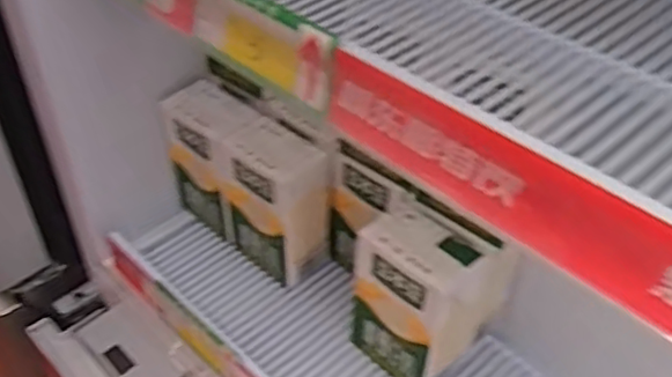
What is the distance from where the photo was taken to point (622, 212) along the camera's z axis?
220 millimetres

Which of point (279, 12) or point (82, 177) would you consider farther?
point (82, 177)

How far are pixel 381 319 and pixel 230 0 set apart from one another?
0.231 m

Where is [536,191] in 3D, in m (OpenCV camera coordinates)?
(0.063, 0.001, 0.237)

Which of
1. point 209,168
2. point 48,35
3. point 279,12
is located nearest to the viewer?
point 279,12

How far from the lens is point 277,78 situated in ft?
1.025

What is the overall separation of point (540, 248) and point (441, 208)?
0.200 m

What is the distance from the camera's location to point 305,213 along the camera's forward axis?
494 mm

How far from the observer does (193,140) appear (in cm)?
51.7

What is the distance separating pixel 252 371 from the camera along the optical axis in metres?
0.449

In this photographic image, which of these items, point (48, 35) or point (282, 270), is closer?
point (48, 35)

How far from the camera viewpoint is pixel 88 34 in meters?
0.465

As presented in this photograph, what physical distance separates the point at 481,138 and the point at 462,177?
0.018m

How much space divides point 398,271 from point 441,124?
0.176 metres

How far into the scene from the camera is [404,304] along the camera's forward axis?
1.430 ft

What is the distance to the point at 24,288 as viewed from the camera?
2.003ft

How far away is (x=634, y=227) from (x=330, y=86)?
0.123m

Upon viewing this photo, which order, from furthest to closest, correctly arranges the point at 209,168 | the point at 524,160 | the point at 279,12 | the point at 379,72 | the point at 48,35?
the point at 209,168, the point at 48,35, the point at 279,12, the point at 379,72, the point at 524,160

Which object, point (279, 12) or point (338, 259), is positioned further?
point (338, 259)

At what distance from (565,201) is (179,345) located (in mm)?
399

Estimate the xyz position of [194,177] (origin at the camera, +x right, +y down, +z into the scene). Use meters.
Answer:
(-0.107, -0.008, 0.545)

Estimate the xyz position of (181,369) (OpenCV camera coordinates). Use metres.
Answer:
(-0.122, 0.142, 0.562)

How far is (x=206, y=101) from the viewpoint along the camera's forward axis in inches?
20.58
